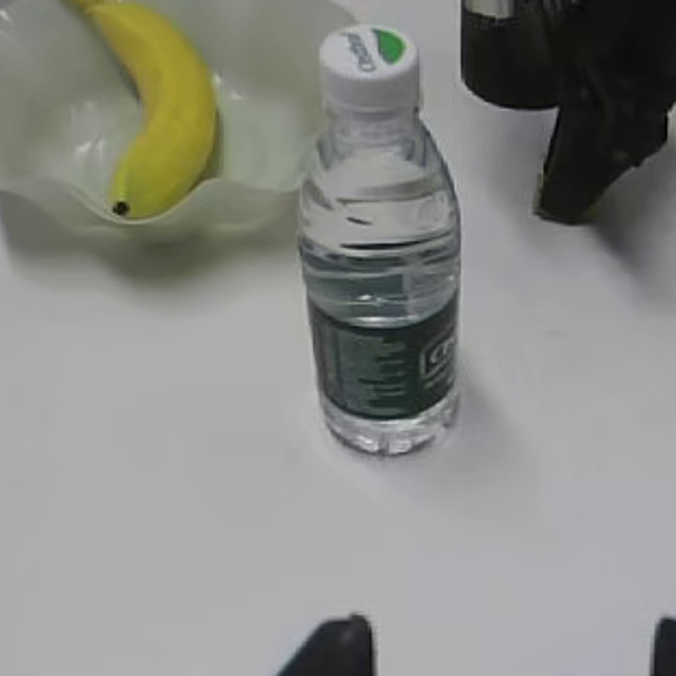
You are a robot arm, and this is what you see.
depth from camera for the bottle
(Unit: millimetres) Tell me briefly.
The bottle lies at roughly 355 mm from the camera.
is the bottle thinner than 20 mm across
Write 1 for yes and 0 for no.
0
